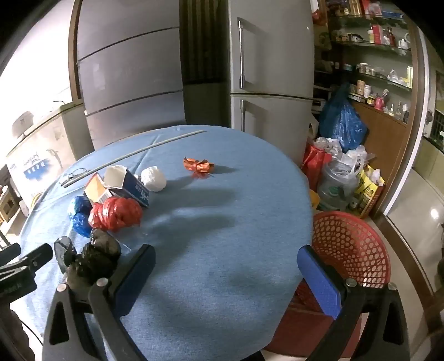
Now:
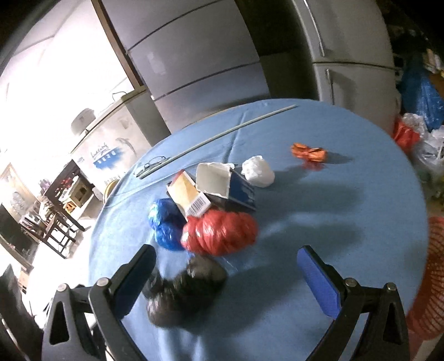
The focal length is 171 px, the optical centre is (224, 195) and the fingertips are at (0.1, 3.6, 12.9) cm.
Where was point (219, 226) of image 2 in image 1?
[112, 205]
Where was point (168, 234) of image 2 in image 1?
[81, 220]
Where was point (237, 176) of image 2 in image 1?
[132, 176]
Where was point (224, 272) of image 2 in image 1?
[118, 246]
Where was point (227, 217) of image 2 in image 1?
[118, 199]
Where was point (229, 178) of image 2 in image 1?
[125, 175]
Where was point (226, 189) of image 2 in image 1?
[121, 183]
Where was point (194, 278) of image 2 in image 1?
[95, 247]
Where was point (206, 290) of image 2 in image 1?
[104, 259]
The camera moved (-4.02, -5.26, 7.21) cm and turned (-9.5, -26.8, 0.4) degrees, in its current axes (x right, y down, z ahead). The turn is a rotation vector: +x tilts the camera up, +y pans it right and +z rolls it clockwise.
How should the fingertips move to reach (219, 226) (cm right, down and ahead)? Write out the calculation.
In image 1: (112, 205)
Lens distortion: noticeable, but triangulation still works here
With the camera's turn undone = (112, 205) rotated by (9.5, 26.8, -0.4) degrees = (205, 177)
Disparity in y = 177 − 226 = -49 px
Pixels from centre = 177 − 195 = -18 px
Depth = (focal length × move down − pixels from centre × move ahead) / disparity = (171 × (-5.26) − (-18) × 7.21) / (-49) = (-899.46 − (-129.78)) / (-49) = -769.68 / (-49) = 15.7 cm
Right of the camera = (x − centre x) × depth / focal length = (219 − 224) × 15.7 / 171 = -0.5 cm
Down from the camera = (y − centre y) × depth / focal length = (226 − 195) × 15.7 / 171 = 2.8 cm
From the fingertips = (right, down, depth) − fingertips = (-0.5, 2.8, 15.7) − (0.1, 3.6, 12.9) = (-0.6, -0.8, 2.8) cm
Is that point where the fingertips would close? no
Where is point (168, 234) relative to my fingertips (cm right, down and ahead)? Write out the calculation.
In image 1: (81, 220)
Lens distortion: too large to triangulate
Depth by eye ≈ 22.2 cm
Right of the camera ≈ -7.7 cm
Down from the camera ≈ 5.4 cm
From the fingertips = (right, down, depth) − fingertips = (-7.7, 5.4, 22.2) − (0.1, 3.6, 12.9) = (-7.8, 1.8, 9.3) cm
Is that point where the fingertips would close? no
